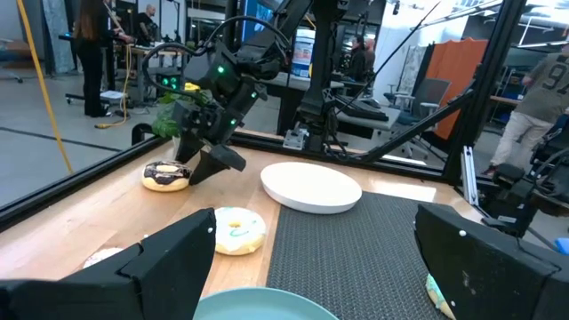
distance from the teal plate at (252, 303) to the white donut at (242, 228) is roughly 11.8 cm
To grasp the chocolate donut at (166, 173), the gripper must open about 7.4 cm.
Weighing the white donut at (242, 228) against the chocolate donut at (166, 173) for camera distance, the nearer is the white donut.
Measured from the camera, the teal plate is 28.1 cm away.
